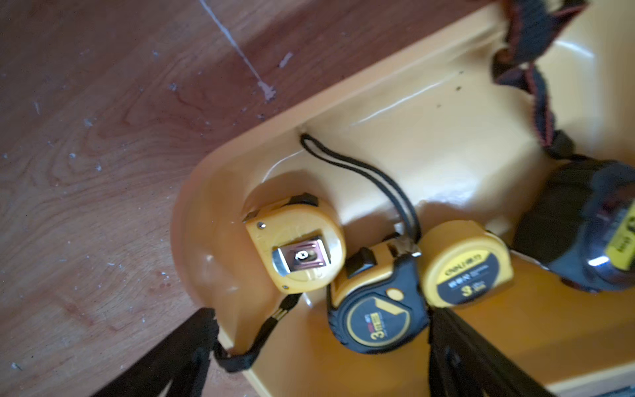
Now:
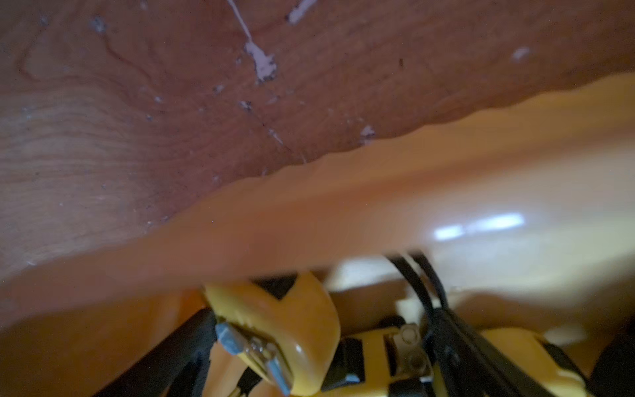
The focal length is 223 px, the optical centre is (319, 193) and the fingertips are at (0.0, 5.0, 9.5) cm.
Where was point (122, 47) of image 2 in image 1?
[187, 96]
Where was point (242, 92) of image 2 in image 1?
[258, 109]
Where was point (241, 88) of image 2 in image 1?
[257, 107]
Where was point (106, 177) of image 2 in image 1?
[173, 181]
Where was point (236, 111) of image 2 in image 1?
[254, 121]
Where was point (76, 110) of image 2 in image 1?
[156, 139]
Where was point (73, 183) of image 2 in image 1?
[150, 190]
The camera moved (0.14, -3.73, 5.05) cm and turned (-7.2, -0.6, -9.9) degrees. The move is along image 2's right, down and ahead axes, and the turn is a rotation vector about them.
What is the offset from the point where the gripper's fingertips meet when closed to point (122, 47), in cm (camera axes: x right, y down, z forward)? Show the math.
In image 1: (187, 96)
Lens distortion: small
With the camera's turn undone = (187, 96) rotated by (7.2, 0.6, 9.9) degrees = (203, 38)
Parallax in x = 203 − 122 = 81 px
Pixels from centre = 203 − 319 = -116 px
Depth = (focal length × move right − pixels from centre × move ahead) ÷ parallax = (223 × 0.14 − (-116) × 5.05) ÷ 81 = (31.22 − (-585.8)) ÷ 81 = 617.02 ÷ 81 = 7.6 cm
Right of the camera ≈ -6.8 cm
Down from the camera ≈ -4.7 cm
From the fingertips = (right, down, depth) − fingertips = (-6.8, -4.7, 7.6) − (0.0, 5.0, 9.5) = (-6.8, -9.7, -1.9) cm
If I closed now, would that point be between the fingertips? no
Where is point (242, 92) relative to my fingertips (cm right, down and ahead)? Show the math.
In image 1: (258, 109)
Lens distortion: small, but non-square pixels can throw off triangulation
Estimated depth ≈ 8.0 cm
Right of the camera ≈ -2.7 cm
Down from the camera ≈ -3.4 cm
From the fingertips = (right, down, depth) − fingertips = (-2.7, -3.4, 8.0) − (0.0, 5.0, 9.5) = (-2.7, -8.4, -1.5) cm
If I closed now, would that point be between the fingertips? no
